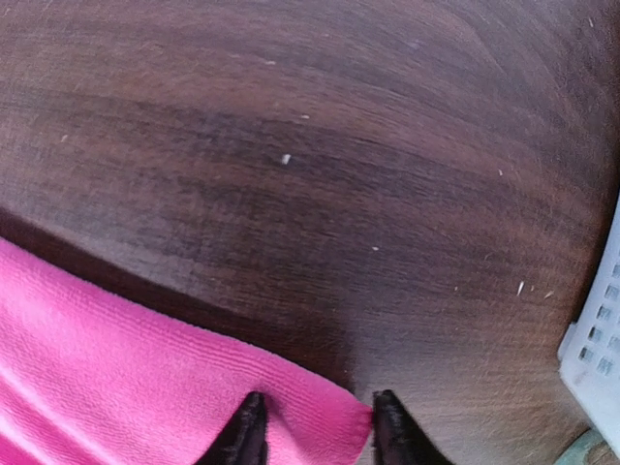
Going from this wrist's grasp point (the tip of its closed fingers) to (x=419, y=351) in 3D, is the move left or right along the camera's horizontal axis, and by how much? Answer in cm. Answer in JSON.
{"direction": "right", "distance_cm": 3.6}

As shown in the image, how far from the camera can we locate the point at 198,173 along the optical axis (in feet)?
0.276

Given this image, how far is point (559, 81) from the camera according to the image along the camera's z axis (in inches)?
4.24

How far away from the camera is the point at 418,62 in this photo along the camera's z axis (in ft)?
0.304

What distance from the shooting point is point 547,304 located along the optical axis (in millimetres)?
123

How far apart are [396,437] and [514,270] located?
0.085 m

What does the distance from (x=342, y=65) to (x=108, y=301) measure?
0.317 feet

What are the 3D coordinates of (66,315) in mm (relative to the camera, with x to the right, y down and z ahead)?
(-73, 25, 75)

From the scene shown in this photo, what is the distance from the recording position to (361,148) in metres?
0.093

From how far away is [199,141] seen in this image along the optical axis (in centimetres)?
8.3

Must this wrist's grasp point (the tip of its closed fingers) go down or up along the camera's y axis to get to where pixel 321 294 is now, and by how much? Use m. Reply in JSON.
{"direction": "up", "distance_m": 0.035}

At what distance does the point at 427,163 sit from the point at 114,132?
3.70 inches

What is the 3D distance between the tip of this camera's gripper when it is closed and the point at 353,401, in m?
0.013

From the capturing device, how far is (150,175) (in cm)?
8.1

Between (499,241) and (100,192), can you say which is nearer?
(100,192)

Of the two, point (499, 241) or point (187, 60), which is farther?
point (499, 241)

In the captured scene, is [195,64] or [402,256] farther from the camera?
[402,256]

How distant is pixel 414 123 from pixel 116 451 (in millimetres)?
150

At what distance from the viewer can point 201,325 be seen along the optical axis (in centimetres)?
9.1

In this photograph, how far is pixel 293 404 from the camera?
0.094 metres

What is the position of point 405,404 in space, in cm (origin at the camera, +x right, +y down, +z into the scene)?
(3.5, 6.8, 11.3)

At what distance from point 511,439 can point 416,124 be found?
0.585ft

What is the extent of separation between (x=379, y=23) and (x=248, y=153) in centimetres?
5.8

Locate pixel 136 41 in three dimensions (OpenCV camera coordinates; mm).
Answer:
(-51, -54, 74)

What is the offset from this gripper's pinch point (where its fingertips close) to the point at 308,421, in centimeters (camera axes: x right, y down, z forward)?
(-0.4, 0.8, 0.3)
